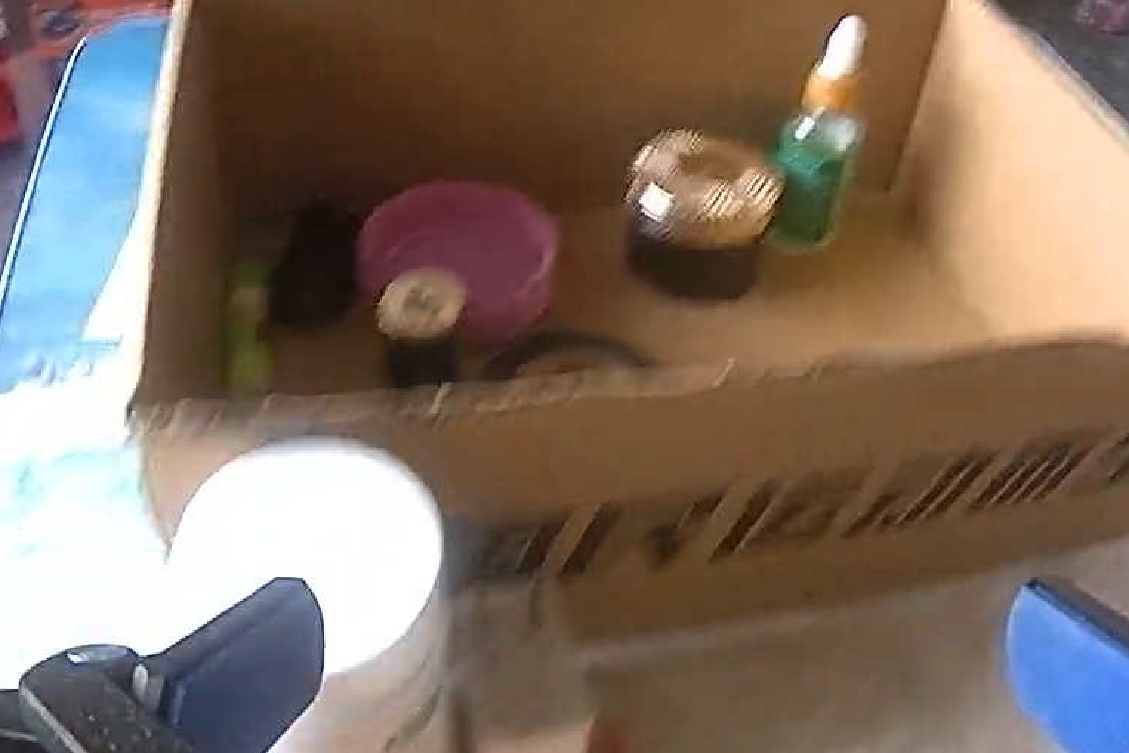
Which of the two, the white cylindrical container at pixel (332, 514) or the gold lid at pixel (702, 194), is further from the camera? -> The gold lid.
What does the gold lid at pixel (702, 194) measure across? -> About 0.057m.
Camera distance of the pink bowl at pixel (496, 240)? -> About 0.428m.
